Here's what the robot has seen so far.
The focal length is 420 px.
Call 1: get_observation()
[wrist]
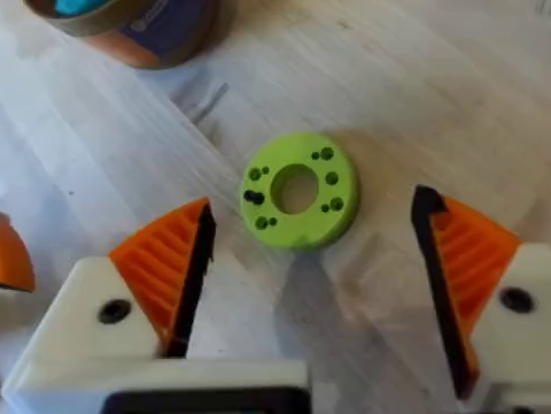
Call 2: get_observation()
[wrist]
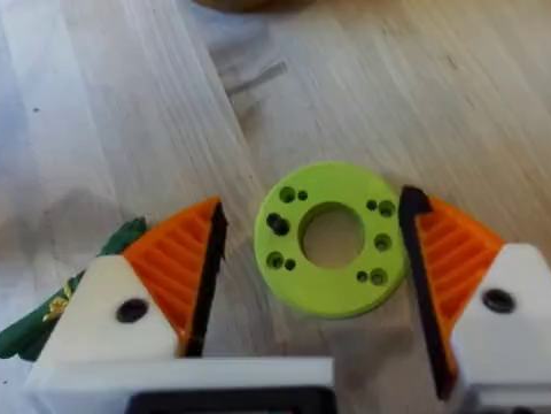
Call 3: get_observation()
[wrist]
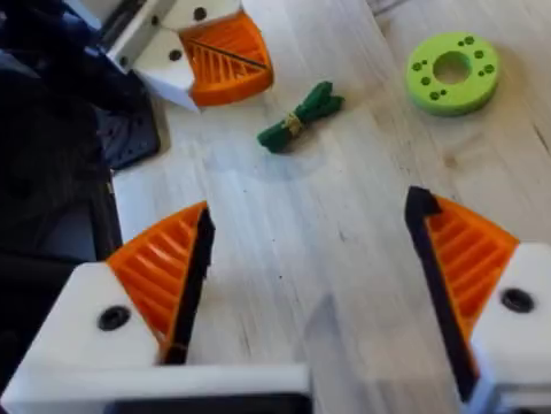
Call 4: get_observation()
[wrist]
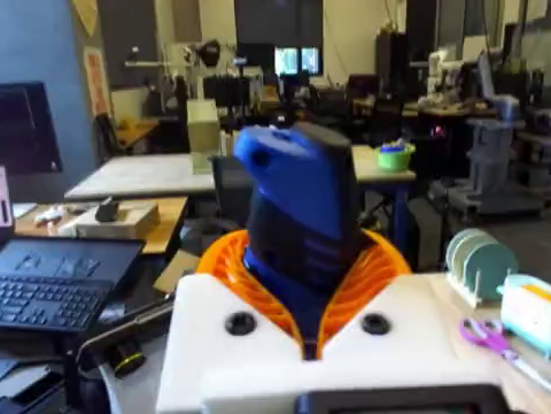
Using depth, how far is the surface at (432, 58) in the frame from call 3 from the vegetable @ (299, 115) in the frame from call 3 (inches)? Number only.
6.0
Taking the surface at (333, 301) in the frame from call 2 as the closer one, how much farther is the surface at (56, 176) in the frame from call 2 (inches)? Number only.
2.6
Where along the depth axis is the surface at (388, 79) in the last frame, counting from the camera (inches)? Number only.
197.6
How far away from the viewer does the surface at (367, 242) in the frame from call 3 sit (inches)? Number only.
16.6
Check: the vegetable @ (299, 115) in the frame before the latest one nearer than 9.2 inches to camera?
no
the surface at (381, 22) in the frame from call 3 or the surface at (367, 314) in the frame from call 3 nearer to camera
surface at (367, 314) in the frame from call 3
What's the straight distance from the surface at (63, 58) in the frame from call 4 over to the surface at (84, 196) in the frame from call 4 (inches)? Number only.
42.7
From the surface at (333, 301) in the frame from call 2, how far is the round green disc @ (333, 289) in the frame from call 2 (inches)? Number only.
0.3
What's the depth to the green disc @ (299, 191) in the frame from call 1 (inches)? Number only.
13.1
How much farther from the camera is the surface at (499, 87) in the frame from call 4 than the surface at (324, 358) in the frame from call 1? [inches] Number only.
150.0
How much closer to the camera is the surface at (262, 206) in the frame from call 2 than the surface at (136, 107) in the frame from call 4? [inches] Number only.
168.3
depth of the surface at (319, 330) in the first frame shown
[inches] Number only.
12.0
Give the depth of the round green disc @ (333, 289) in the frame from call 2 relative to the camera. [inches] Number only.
9.2
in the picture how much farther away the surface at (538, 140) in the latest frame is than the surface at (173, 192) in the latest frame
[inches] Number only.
56.2
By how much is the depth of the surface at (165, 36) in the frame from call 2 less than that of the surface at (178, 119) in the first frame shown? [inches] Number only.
2.8
